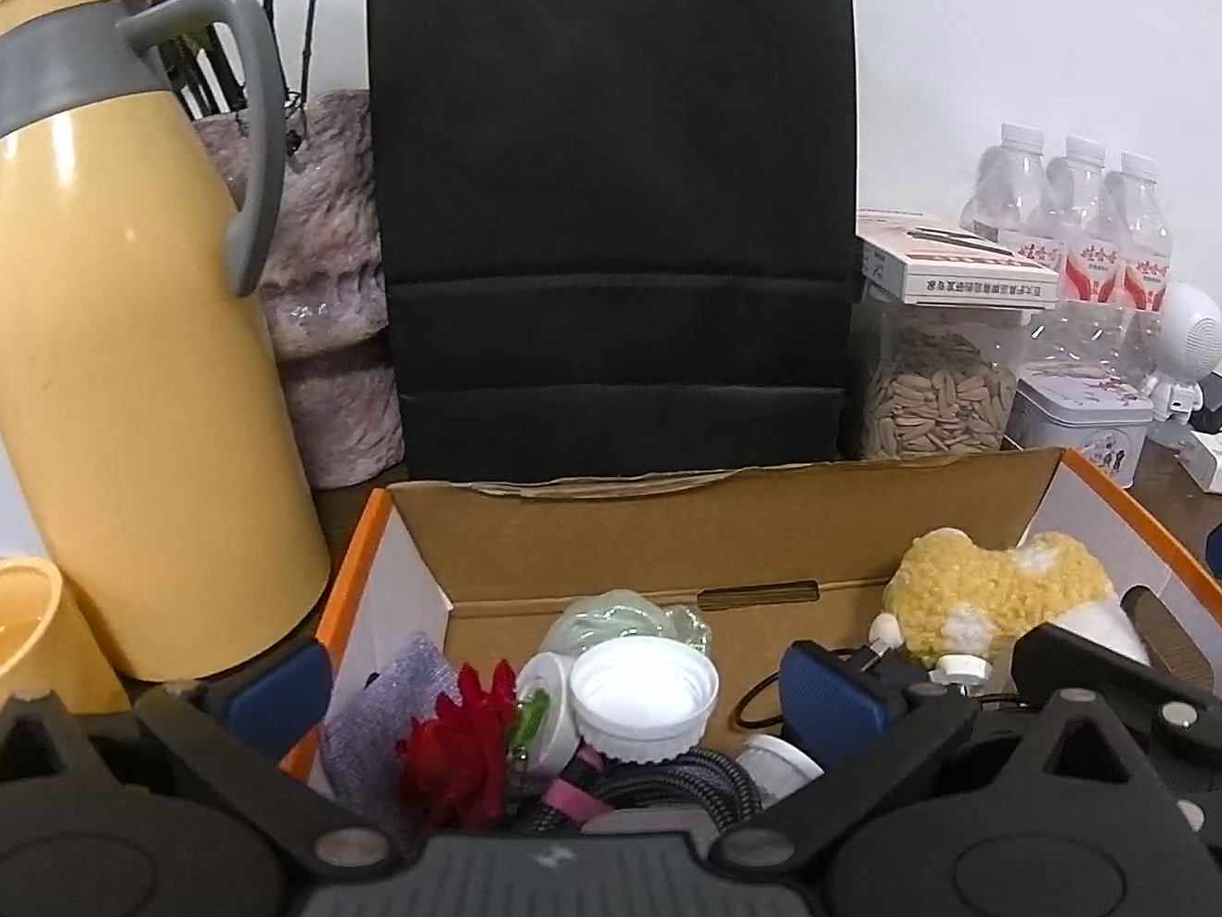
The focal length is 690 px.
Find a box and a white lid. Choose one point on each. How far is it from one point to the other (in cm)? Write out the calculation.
Box: pixel (919, 258), depth ≈ 28.5 cm
White lid: pixel (640, 694), depth ≈ 17.9 cm
Gap across the image ≈ 22.3 cm
Depth gap = 28.5 - 17.9 = 10.6 cm
Distance = sqrt(gap across the image^2 + depth gap^2) = sqrt(22.3^2 + 10.6^2) = 24.7 cm
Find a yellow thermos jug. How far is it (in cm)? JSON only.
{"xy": [115, 263], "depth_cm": 20.6}
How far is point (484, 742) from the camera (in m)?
0.19
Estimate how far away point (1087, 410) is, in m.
0.34
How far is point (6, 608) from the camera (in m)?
0.23
